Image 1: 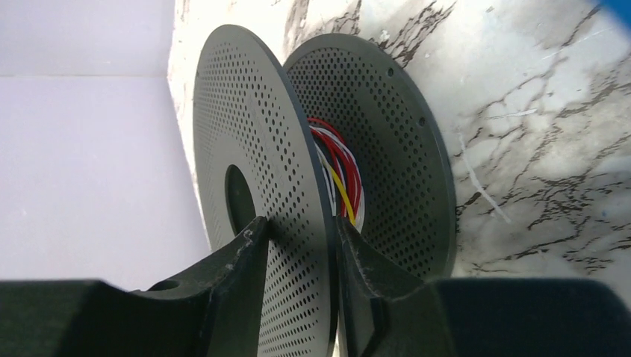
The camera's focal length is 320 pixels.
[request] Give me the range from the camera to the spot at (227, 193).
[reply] 8.2 in.
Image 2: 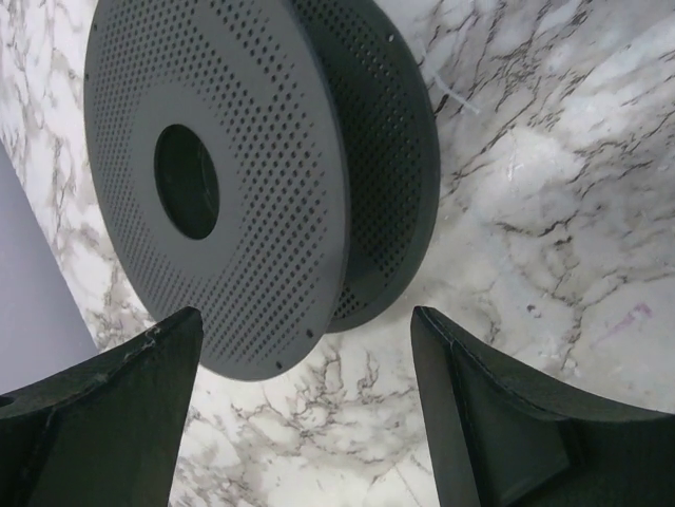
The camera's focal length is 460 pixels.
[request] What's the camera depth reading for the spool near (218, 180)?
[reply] 7.6 in.
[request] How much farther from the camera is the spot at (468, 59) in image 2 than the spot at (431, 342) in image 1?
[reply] 5.9 in.
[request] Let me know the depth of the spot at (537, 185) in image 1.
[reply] 4.5 in.
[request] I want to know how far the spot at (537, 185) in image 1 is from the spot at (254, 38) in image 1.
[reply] 4.8 in.
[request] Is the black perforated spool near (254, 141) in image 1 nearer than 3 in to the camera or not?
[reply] No.
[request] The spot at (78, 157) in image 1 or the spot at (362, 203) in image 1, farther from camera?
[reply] The spot at (78, 157) in image 1.
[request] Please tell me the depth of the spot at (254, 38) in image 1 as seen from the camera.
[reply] 5.2 in.
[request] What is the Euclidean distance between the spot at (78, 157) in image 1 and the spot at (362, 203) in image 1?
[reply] 23.6 in.
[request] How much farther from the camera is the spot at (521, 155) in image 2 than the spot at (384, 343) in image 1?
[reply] 5.1 in.
